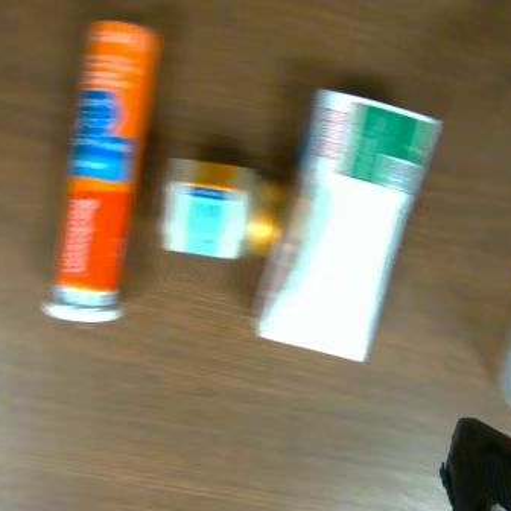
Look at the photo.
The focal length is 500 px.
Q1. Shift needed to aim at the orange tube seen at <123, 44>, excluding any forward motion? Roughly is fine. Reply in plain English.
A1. The alignment correction needed for the orange tube seen at <123, 44> in the gripper's own frame is 2 inches to the left and 3 inches up.

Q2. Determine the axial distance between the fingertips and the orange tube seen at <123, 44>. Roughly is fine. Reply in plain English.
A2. For the fingertips to be even with the orange tube seen at <123, 44>, the arm must advance 7 inches.

